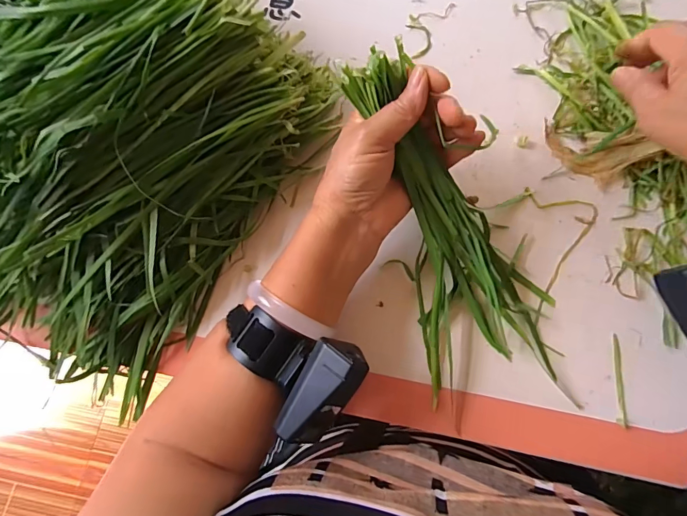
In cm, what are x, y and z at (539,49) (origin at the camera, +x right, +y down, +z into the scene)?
(19.2, -20.4, 39.4)

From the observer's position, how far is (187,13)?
0.262 m

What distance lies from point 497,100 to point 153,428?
39.4 centimetres

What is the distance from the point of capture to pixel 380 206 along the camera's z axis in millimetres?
284

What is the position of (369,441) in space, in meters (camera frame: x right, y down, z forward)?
(0.022, 0.159, 0.348)

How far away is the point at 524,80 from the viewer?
388 mm

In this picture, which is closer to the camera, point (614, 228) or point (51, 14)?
point (51, 14)

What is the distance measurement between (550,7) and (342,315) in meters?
0.374

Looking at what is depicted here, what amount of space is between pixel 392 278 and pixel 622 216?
21.0 cm

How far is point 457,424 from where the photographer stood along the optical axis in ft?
1.023

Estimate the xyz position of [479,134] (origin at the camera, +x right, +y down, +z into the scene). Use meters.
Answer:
(0.095, -0.086, 0.281)

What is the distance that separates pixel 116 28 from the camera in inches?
10.37

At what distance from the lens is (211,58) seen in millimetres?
275

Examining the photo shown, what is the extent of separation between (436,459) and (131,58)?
1.109 feet

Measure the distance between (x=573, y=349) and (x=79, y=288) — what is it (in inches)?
15.30

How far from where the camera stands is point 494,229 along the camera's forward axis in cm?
35.2

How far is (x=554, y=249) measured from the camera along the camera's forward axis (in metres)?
0.345

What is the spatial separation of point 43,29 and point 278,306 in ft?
0.823

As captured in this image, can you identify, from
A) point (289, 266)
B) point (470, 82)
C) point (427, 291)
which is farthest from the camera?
point (470, 82)

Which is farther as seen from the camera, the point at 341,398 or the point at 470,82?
the point at 470,82

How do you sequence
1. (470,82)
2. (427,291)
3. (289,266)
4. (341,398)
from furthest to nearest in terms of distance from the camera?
(470,82)
(427,291)
(289,266)
(341,398)

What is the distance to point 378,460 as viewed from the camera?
27.6 centimetres

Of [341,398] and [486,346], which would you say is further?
[486,346]
